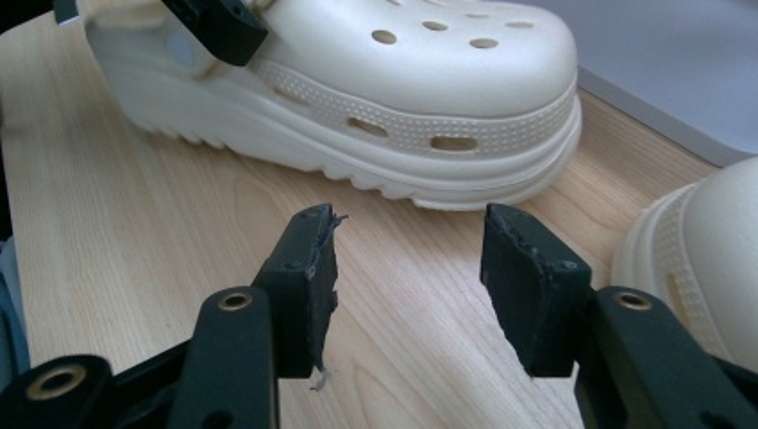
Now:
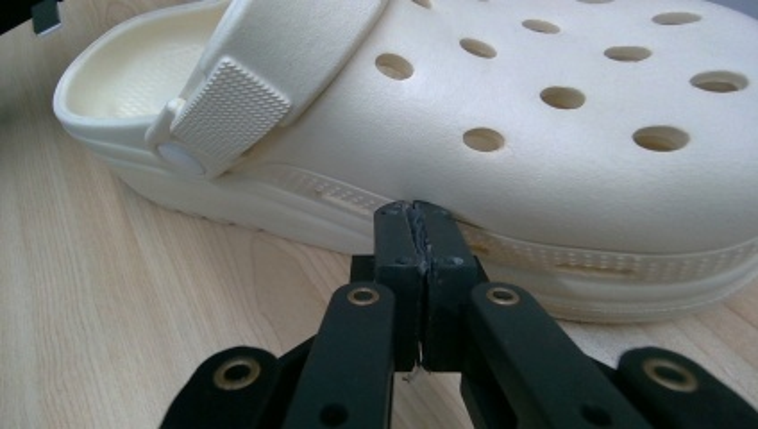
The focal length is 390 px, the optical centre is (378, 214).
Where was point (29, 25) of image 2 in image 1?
[50, 15]
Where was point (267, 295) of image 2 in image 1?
[244, 216]
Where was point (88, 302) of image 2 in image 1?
[106, 223]
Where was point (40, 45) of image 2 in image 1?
[60, 32]
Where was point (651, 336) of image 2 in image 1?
hidden
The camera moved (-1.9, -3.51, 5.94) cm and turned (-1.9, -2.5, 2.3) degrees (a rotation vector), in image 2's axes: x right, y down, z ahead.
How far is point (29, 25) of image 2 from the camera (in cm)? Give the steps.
In image 1: (50, 15)
Lens distortion: small
With the camera's turn undone = (50, 15) rotated by (1.9, 2.5, -2.3) degrees = (65, 19)
Shift in x = 65 - 29 = 36 px
Pixels from centre = 65 - 378 = -313 px
Depth = (focal length × move right - pixels from centre × move ahead) / shift = (390 × (-1.9) - (-313) × 5.94) / 36 = (-741 - (-1859.22)) / 36 = 1118.22 / 36 = 31.1 cm
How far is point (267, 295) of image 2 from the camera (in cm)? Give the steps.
In image 1: (244, 216)
Lens distortion: small
With the camera's turn undone = (244, 216) rotated by (1.9, 2.5, -2.3) degrees = (263, 208)
Shift in y = 208 - 295 = -87 px
Pixels from centre = 208 - 214 = -6 px
Depth = (focal length × move down - pixels from centre × move ahead) / shift = (390 × (-3.51) - (-6) × 5.94) / (-87) = (-1368.9 - (-35.64)) / (-87) = -1333.26 / (-87) = 15.3 cm
